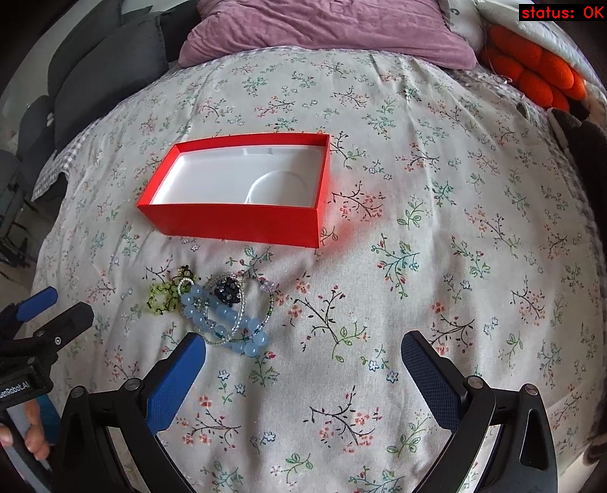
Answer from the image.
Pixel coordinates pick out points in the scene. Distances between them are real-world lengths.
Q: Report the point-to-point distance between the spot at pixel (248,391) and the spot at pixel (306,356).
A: About 56mm.
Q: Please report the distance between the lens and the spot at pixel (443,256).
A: About 190mm.
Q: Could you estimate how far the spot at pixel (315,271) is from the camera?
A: About 193mm.
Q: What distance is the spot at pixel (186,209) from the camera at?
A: About 176mm.
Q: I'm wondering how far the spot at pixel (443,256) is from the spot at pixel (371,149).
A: About 148mm.
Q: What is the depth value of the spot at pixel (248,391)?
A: About 164mm.
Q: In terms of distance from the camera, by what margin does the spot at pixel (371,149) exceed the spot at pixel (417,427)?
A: About 111mm.
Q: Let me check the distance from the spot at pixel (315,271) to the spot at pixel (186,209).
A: About 123mm.
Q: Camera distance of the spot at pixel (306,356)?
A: About 168mm.
